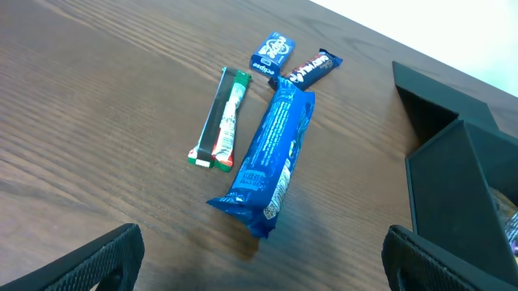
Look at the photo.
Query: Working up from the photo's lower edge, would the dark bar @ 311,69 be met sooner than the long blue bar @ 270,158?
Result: no
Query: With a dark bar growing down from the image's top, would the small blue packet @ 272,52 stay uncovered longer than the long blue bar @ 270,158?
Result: no
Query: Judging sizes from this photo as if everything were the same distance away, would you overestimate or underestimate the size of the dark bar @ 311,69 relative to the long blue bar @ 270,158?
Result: underestimate
